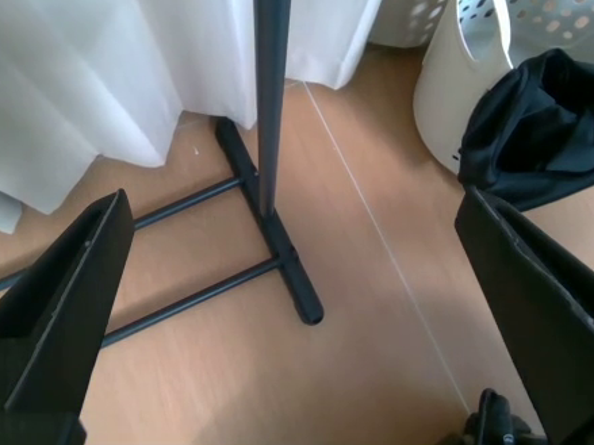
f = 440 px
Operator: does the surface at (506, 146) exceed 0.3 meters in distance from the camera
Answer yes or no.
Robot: Yes
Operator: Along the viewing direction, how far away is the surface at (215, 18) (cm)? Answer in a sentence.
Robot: Seen from the camera, the surface at (215, 18) lies at a depth of 52.5 centimeters.
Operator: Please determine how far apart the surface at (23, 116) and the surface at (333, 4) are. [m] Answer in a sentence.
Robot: The surface at (23, 116) and the surface at (333, 4) sit about 0.459 meters from each other.
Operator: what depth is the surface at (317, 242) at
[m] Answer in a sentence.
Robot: The surface at (317, 242) sits 0.812 meters from the camera.
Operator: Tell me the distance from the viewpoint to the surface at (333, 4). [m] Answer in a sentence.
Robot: The camera is separated from the surface at (333, 4) by 0.648 meters.
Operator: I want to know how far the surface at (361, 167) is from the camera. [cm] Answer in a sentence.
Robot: In camera coordinates, the surface at (361, 167) has a depth of 85.4 centimeters.
